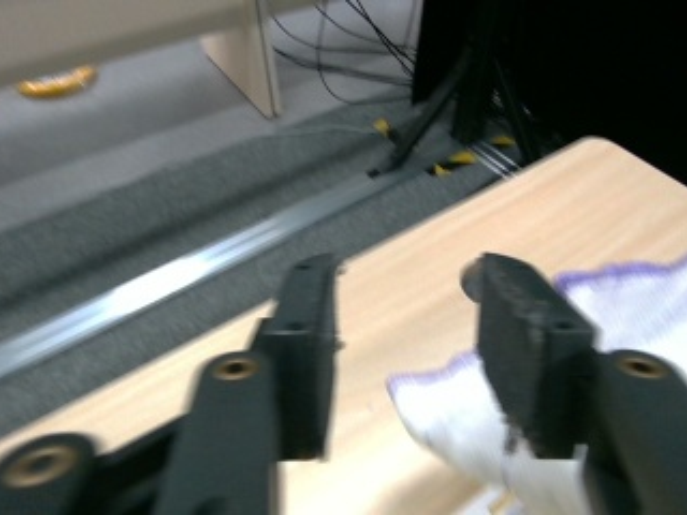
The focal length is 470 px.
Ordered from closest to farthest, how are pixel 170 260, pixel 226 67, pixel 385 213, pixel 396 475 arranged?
pixel 396 475 < pixel 170 260 < pixel 385 213 < pixel 226 67

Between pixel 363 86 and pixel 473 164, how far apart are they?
54.8 centimetres

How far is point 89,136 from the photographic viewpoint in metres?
1.552

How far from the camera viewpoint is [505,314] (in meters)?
0.082

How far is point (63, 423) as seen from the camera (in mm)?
316

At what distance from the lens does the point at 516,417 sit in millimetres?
78

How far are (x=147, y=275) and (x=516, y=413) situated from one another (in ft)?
3.937

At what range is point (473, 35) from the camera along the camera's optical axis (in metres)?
1.204

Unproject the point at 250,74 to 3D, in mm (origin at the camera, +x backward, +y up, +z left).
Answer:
(-1565, 610, 307)

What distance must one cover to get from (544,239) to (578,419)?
14.48 inches

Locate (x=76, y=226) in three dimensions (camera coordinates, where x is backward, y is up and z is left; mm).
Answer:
(-1288, 84, 714)

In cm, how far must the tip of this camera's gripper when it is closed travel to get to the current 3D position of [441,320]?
25.5

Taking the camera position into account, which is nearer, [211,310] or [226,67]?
[211,310]

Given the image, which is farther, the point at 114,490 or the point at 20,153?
the point at 20,153

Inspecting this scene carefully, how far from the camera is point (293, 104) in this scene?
5.416 feet

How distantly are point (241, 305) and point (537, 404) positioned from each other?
108.7 cm

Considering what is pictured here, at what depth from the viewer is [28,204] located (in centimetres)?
134.1

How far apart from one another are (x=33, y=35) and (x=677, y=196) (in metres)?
1.338

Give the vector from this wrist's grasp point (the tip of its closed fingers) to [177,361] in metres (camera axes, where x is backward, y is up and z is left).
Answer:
(-0.231, -0.068, 0.136)

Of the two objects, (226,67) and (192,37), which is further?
(226,67)

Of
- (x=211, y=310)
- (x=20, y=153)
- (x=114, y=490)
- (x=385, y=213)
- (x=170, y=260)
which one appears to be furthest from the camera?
(x=20, y=153)

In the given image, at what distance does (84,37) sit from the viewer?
1.181m

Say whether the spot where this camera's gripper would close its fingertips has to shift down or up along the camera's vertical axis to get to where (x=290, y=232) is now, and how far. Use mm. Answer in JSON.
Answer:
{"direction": "up", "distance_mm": 74}

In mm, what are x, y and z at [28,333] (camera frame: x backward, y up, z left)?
(-1064, -168, 692)

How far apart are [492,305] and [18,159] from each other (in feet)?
5.721

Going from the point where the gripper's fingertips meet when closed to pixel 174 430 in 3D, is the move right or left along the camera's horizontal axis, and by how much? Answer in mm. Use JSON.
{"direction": "left", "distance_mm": 41}

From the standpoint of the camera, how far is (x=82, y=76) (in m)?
1.721
